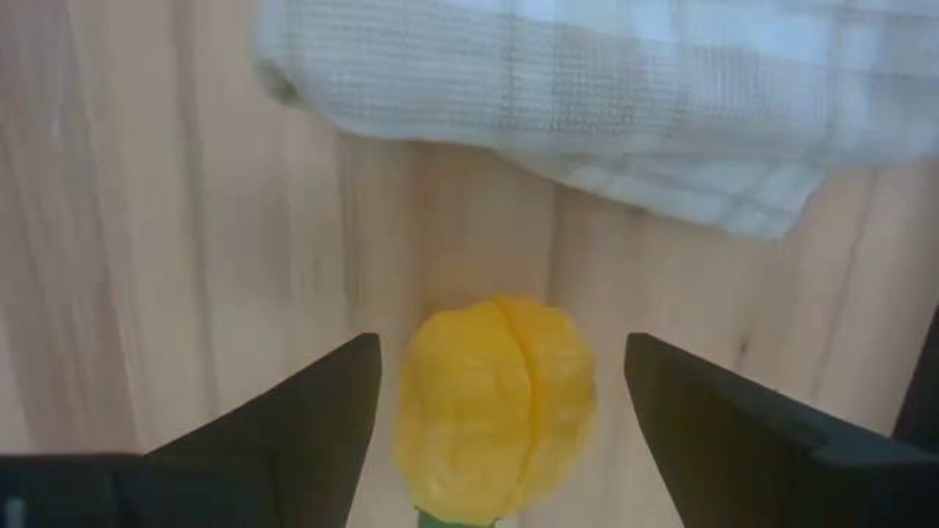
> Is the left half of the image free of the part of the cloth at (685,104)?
yes
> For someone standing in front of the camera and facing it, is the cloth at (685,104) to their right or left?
left
